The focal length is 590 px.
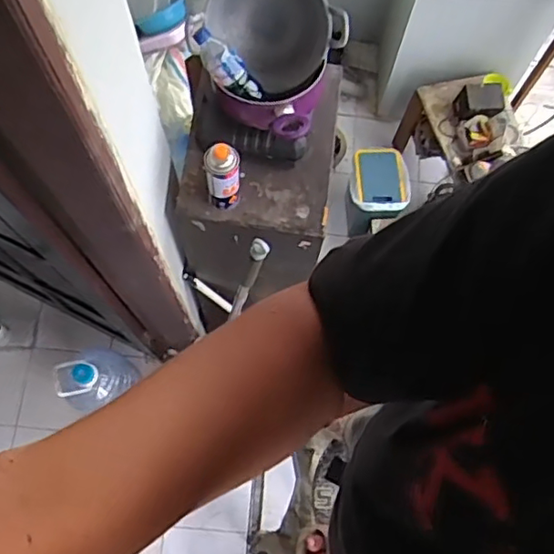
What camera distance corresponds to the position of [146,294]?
57.23 inches

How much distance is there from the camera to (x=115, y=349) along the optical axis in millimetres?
2146

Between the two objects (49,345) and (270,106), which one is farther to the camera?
(49,345)

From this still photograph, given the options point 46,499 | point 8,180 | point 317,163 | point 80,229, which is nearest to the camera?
point 46,499

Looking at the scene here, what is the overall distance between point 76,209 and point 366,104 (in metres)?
1.89

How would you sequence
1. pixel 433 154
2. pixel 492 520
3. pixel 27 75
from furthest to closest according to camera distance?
pixel 433 154 > pixel 27 75 > pixel 492 520

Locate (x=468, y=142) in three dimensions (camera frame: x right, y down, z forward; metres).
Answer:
(0.739, -0.518, 2.284)

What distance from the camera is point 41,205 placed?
95.7cm

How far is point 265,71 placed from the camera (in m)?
1.24

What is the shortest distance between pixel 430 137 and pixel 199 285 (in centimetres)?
133.2

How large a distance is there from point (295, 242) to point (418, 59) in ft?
4.57

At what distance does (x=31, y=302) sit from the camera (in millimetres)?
2285

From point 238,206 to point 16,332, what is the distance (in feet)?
4.40

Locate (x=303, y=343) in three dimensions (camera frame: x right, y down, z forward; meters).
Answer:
(0.014, 0.033, 0.299)

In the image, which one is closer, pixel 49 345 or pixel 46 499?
pixel 46 499

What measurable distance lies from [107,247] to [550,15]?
208.6cm

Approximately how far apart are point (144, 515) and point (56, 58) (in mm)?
570

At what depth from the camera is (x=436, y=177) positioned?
2.54 metres

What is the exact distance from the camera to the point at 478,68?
96.15 inches

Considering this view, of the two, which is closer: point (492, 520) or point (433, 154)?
point (492, 520)

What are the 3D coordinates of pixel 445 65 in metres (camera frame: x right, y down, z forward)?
(0.674, -0.850, 2.378)

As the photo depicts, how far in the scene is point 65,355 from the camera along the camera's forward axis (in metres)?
2.24

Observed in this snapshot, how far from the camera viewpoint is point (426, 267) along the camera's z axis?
0.30 metres
